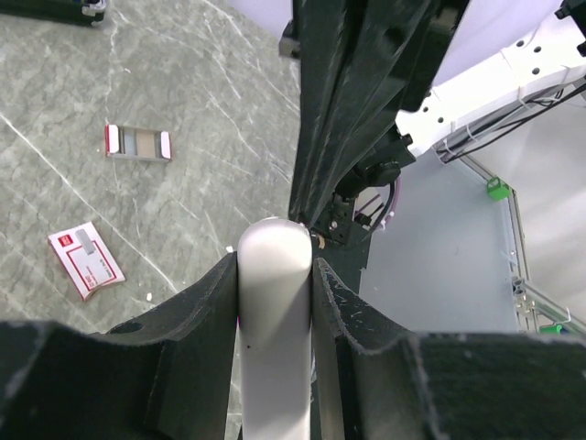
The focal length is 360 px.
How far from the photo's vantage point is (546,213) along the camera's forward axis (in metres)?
1.025

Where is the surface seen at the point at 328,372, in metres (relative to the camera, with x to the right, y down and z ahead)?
(0.009, 0.036, 0.086)

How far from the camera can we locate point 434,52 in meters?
0.148

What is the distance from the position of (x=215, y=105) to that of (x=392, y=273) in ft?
1.185

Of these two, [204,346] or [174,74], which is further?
[174,74]

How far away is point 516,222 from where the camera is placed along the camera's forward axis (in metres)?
0.850

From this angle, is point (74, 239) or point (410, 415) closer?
point (410, 415)

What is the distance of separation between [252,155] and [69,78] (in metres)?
0.233

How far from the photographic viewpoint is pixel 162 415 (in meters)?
0.065

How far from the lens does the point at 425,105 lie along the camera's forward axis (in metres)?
0.423

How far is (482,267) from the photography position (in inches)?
27.49

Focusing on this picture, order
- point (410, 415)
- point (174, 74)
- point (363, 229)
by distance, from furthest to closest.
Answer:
point (363, 229), point (174, 74), point (410, 415)

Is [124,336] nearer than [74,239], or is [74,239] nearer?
[124,336]

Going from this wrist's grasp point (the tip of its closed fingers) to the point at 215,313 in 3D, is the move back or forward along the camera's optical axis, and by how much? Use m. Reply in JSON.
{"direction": "back", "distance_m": 0.050}

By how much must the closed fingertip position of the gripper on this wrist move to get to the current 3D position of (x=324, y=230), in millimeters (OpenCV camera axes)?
(52, -6, 352)

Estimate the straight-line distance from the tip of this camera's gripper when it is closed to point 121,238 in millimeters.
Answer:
275

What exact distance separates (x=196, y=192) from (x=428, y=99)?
0.298 metres

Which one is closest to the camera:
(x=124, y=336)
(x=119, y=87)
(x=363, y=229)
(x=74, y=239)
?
(x=124, y=336)

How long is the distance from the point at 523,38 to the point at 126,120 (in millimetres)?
453

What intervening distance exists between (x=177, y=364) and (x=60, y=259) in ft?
1.039

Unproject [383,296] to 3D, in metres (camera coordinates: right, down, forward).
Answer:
(0.134, 0.109, 0.524)

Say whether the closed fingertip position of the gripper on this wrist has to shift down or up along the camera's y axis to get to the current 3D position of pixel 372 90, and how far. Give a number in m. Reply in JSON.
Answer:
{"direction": "up", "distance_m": 0.065}

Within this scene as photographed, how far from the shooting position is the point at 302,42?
0.129m

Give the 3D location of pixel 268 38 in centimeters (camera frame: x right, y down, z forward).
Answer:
(-4.1, -32.9, 63.6)

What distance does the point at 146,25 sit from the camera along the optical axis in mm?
498

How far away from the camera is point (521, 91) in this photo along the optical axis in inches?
15.25
